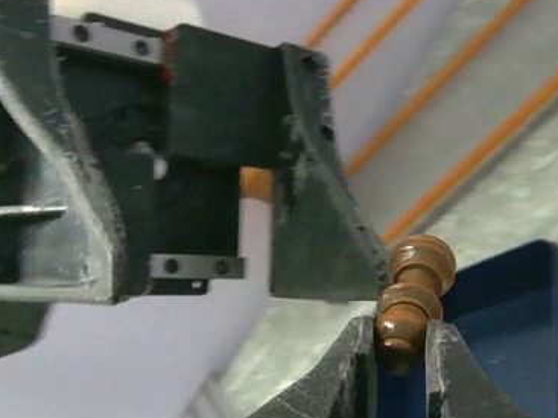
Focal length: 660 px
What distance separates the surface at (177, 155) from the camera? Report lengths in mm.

256

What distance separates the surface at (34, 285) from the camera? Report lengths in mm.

197

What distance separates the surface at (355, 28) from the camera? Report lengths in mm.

682

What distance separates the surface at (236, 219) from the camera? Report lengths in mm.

276

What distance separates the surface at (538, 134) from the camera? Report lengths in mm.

575

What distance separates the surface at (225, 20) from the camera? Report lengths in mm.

781

